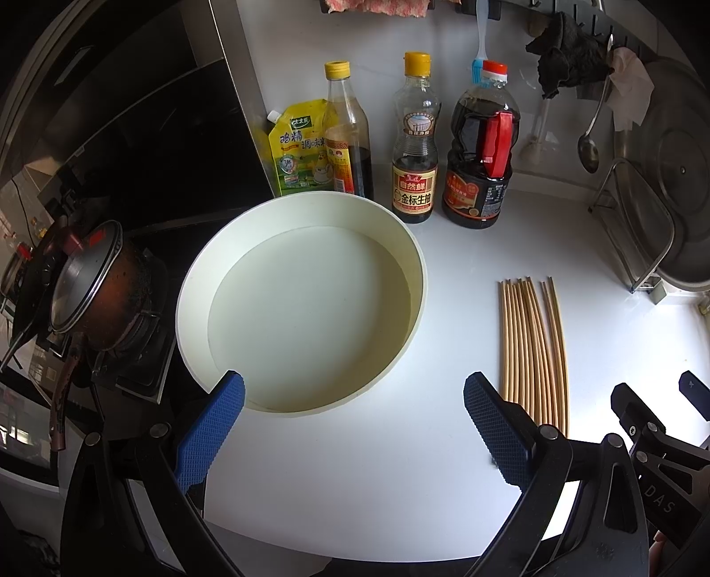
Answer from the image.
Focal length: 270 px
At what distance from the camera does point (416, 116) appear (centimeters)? ~26.6cm
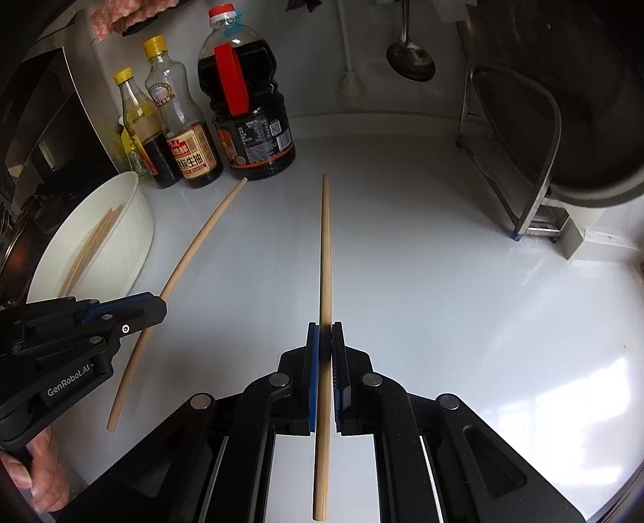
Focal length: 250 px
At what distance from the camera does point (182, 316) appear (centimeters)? ~21.3cm
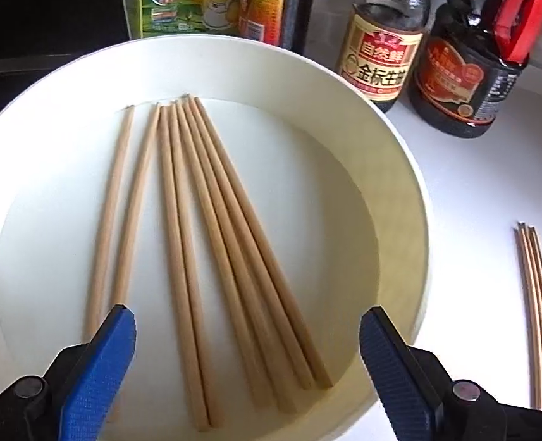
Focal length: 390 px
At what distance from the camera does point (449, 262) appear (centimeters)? ~28.4cm
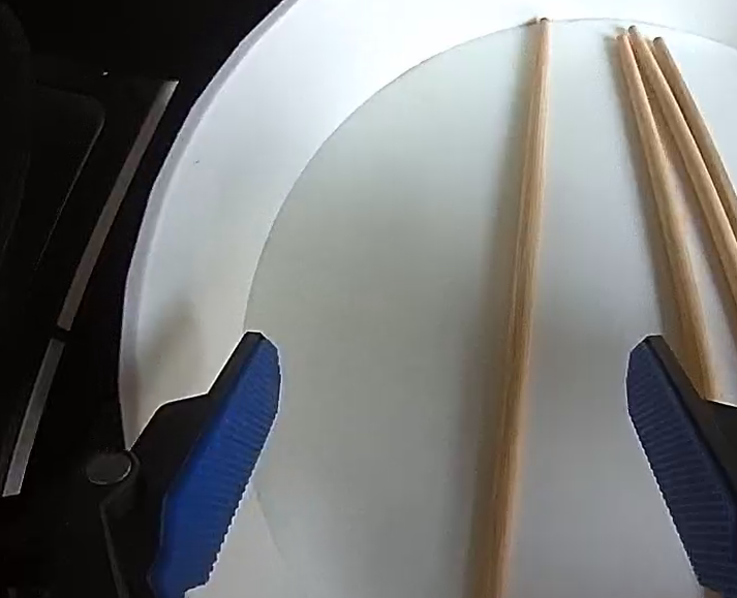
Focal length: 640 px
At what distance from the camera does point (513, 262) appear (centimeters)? ~19.0cm
